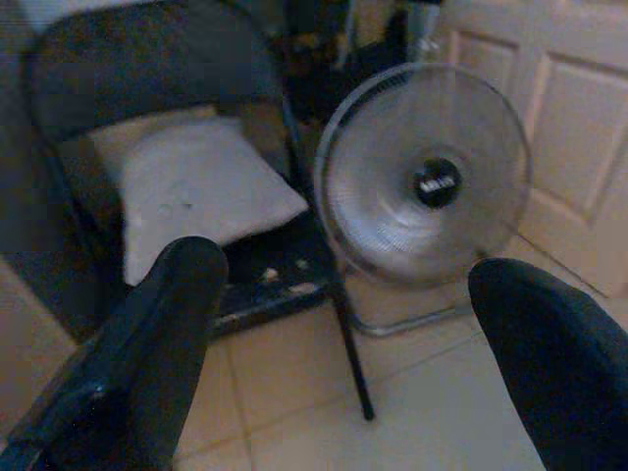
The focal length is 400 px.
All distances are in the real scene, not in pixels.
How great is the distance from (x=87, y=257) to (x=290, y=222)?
1.080ft

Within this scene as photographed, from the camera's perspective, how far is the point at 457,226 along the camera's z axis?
2.547 feet

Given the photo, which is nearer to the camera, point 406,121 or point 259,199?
point 259,199

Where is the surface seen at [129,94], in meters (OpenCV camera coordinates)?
(-0.291, -0.218, 0.615)

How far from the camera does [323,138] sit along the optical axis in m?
0.710

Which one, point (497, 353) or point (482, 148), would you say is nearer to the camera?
point (497, 353)

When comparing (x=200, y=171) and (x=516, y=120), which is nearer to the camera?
(x=200, y=171)

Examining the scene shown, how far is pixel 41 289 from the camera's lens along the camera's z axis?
1.739 ft

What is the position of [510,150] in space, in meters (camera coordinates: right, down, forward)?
(0.366, -0.163, 0.762)

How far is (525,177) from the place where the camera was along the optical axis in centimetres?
78.6

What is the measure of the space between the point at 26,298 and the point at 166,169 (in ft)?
0.820

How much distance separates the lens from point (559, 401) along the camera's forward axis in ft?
0.248

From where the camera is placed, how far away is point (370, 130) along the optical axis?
0.711 meters

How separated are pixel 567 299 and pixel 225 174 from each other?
0.570 meters

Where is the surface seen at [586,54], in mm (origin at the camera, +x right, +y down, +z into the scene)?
(505, -344, 756)

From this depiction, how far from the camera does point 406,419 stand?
2.446ft

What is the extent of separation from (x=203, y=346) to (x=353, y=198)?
65.9 centimetres

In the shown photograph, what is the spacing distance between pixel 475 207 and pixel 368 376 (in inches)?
15.64

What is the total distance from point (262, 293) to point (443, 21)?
0.902 metres

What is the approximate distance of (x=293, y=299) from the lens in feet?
1.820

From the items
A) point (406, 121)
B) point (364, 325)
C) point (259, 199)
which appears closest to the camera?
point (259, 199)

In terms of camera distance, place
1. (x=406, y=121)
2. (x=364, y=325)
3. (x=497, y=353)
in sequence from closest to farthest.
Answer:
(x=497, y=353), (x=406, y=121), (x=364, y=325)

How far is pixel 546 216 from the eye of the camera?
0.973 metres
